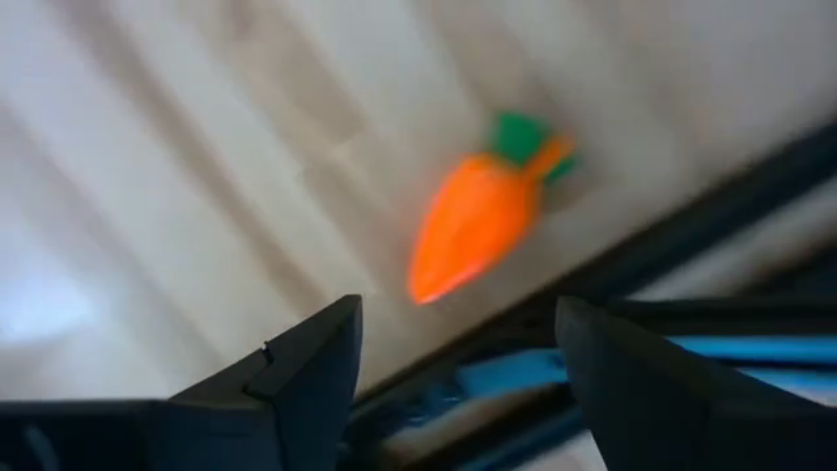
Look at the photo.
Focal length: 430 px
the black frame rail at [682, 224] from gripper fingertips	120 mm
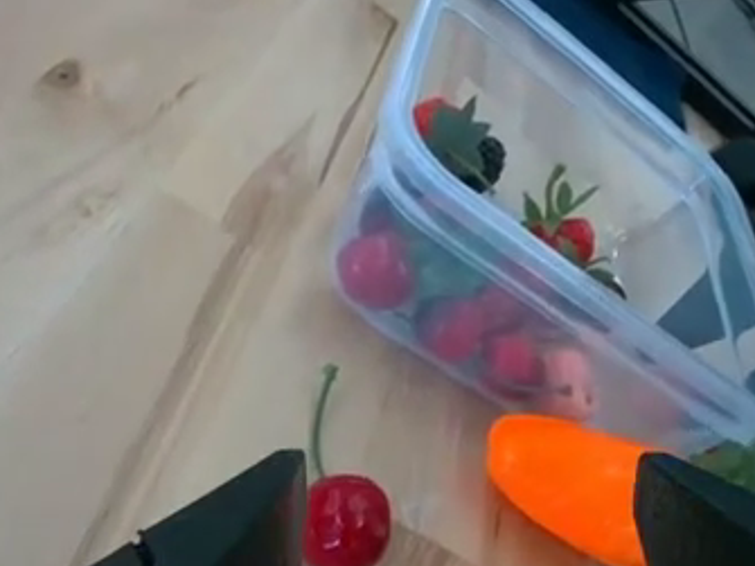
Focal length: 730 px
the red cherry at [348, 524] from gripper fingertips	54 mm
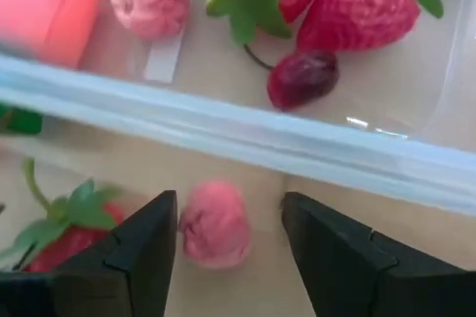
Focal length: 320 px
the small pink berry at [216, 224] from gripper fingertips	11 mm
